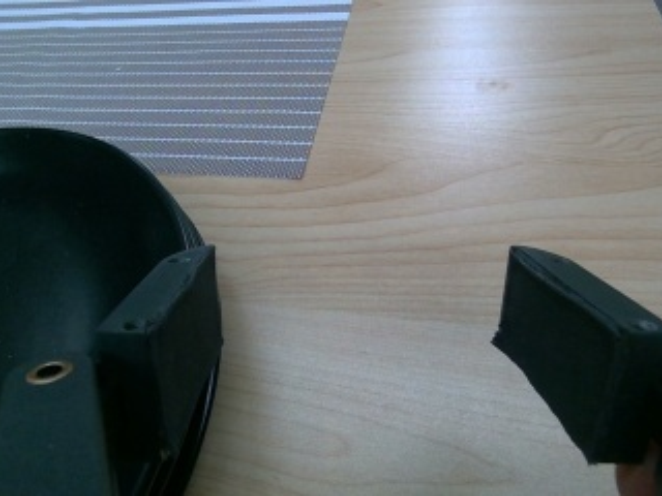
So how far is the point at (102, 209) from the point at (549, 27)? I need it in millimeters.
270
Depth to the point at (605, 261), please. I need it in millimeters.
174
Judging from the image, how far is the point at (261, 244) from the point at (605, 261)? I need it in millimeters.
137
Could you check which is nearer to the camera, the point at (423, 331) or the point at (298, 139)?
point at (423, 331)
Compute the depth of the point at (102, 209) in camera coordinates. I need it in millimeters.
179
